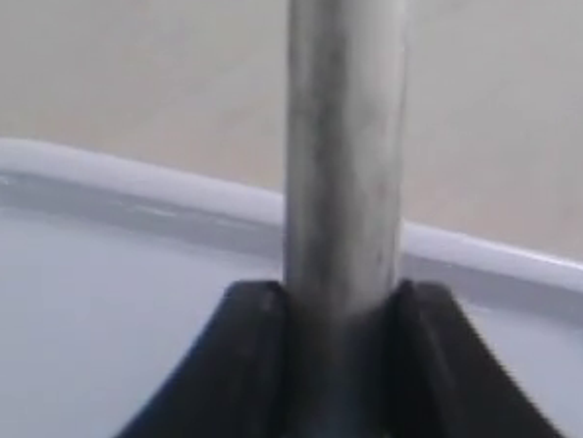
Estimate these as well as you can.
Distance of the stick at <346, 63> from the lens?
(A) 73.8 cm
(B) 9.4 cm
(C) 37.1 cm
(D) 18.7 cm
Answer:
(B) 9.4 cm
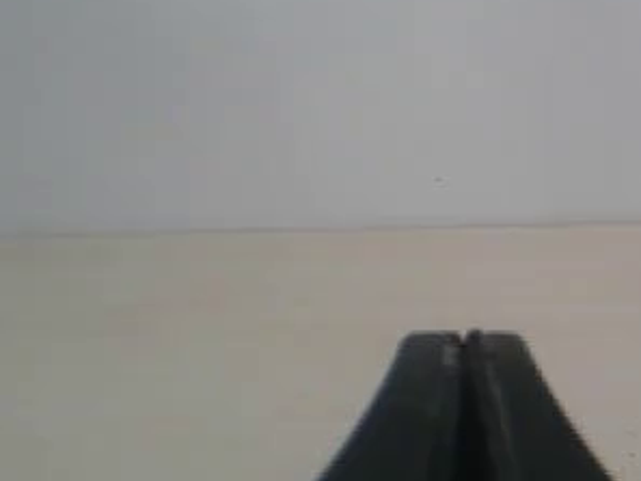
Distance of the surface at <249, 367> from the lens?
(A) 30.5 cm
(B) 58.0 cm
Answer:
(B) 58.0 cm
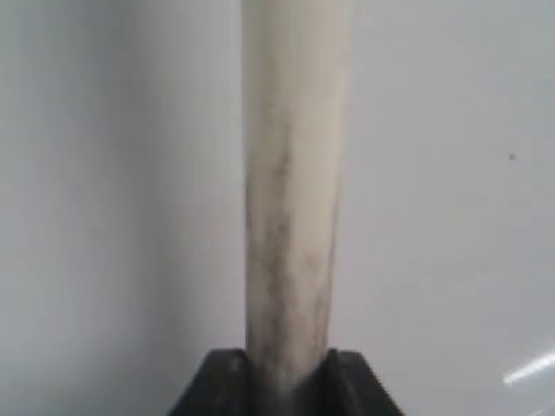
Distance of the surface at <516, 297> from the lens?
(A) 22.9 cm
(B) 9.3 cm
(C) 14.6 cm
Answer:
(C) 14.6 cm
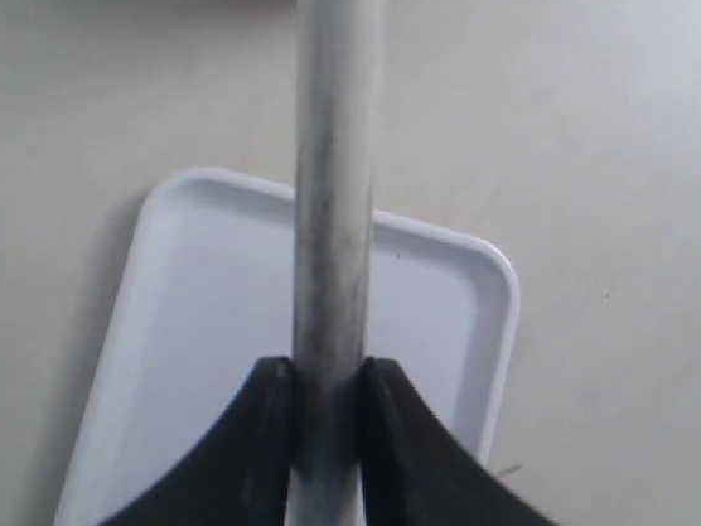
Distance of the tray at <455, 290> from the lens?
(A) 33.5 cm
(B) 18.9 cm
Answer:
(A) 33.5 cm
